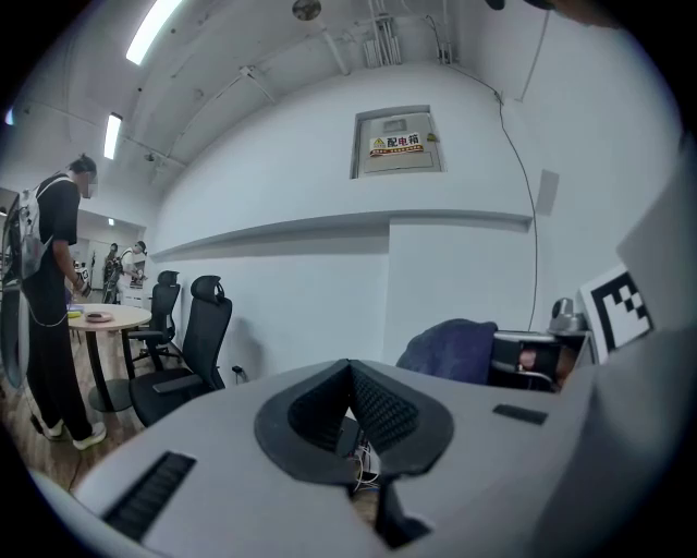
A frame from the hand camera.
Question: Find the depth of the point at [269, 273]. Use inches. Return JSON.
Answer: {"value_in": 42.8}

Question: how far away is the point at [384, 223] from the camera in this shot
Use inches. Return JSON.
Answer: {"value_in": 31.6}

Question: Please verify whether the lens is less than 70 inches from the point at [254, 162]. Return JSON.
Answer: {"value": true}

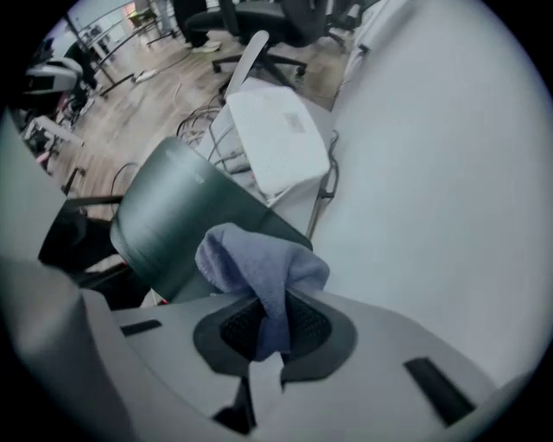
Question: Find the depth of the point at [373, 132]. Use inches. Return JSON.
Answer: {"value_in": 7.6}

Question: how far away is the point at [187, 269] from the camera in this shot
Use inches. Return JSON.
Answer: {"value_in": 5.0}

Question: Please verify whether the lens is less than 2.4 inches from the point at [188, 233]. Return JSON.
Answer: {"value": false}

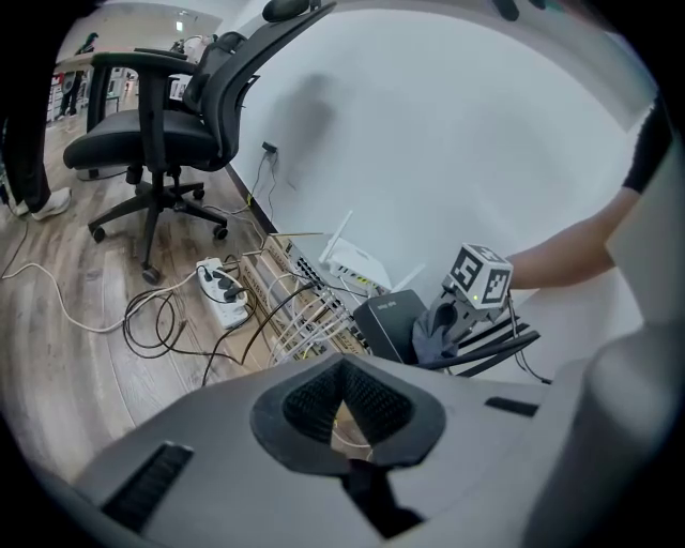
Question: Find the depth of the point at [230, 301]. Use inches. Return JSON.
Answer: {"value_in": 15.7}

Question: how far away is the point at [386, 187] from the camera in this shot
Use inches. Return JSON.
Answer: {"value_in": 18.4}

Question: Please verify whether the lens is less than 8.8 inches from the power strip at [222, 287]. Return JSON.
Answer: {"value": false}

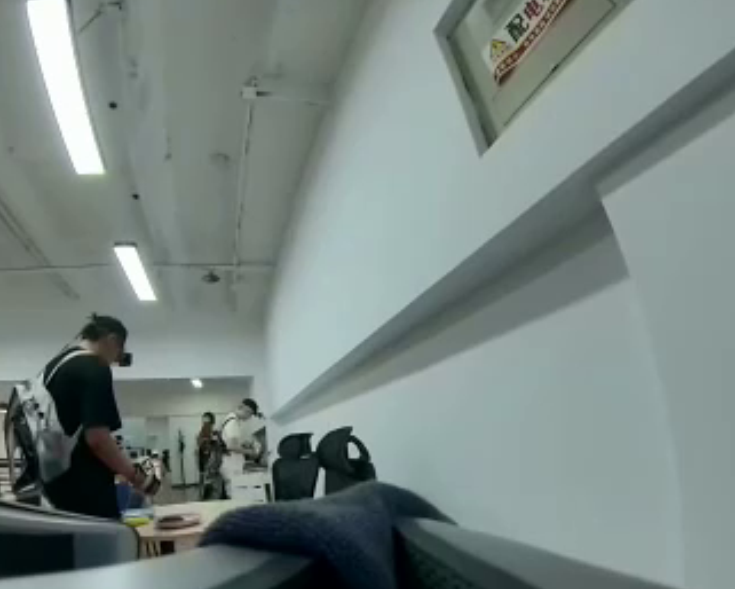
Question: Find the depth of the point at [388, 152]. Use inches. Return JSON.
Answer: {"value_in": 49.7}

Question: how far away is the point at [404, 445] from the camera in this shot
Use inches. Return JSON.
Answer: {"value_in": 54.1}

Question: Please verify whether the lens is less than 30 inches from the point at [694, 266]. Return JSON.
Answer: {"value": true}

